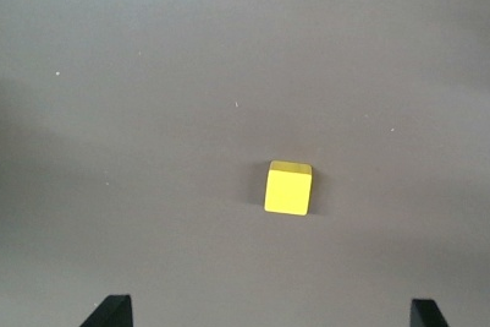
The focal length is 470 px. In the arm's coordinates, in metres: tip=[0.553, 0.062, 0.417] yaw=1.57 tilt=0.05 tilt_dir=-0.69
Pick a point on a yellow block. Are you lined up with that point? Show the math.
Yellow block: at (288, 184)
Where the gripper would land: (306, 132)
Gap right in the image: about -0.019 m
Gap up in the image: about -0.051 m
Image right, in the arm's axes = (cos(yaw), sin(yaw)) = (cos(1.57), sin(1.57)) = (0.001, 1.000)
Image up, in the arm's axes = (-sin(yaw), cos(yaw)) = (-1.000, 0.001)
Move = gap right * image right + gap up * image up = -0.019 * (0.001, 1.000) + (-0.051) * (-1.000, 0.001) = (0.051, -0.019) m
Target = tip + move = (0.553, 0.062) + (0.051, -0.019) = (0.604, 0.043) m
Distance to move = sqrt(0.051^2 + (-0.019)^2) = 0.054 m
Lined up (within 0.02 m)? 0.054 >= 0.02, so no
